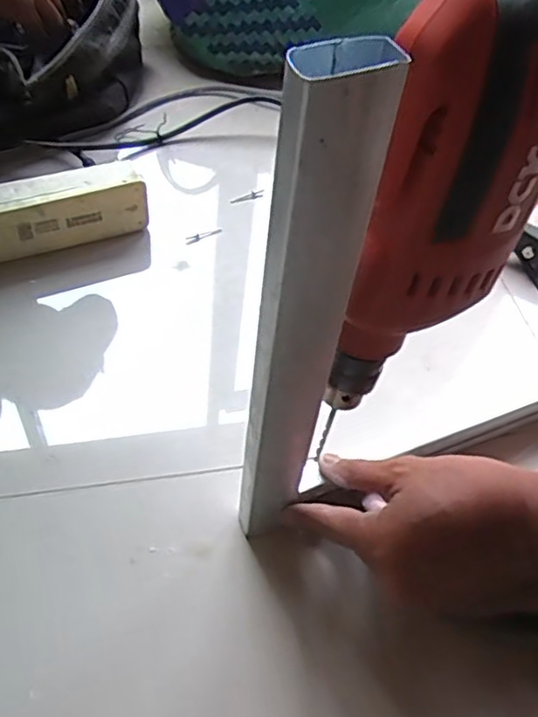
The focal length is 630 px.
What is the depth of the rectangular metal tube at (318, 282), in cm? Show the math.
Opposite edges: (340, 37), (280, 518)
True span ≈ 22.8 cm
Span in pixels = √((340 − 280)² + (518 − 37)²) = 485 px
Distance = focal length × true span / span in pixels = 630 × 22.8 / 485 = 29.6 cm
